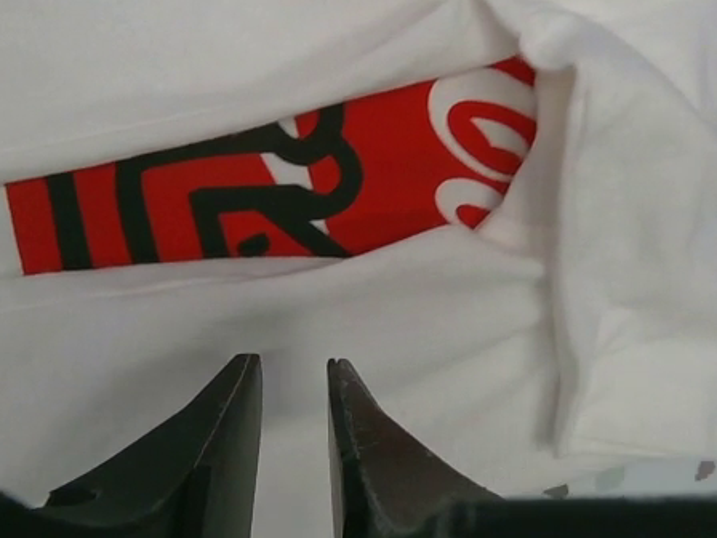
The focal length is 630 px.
distance from camera to the spot at <373, 229>?
=> about 19.1 cm
Estimate the true distance between the spot at <476, 436> and the spot at <520, 20>.
=> about 13.3 cm
Distance of the spot at <476, 436> from the lens?
=> about 21.4 cm
State how much farther from the camera the spot at <572, 364> is than the spot at <117, 223>.
=> about 4.3 cm
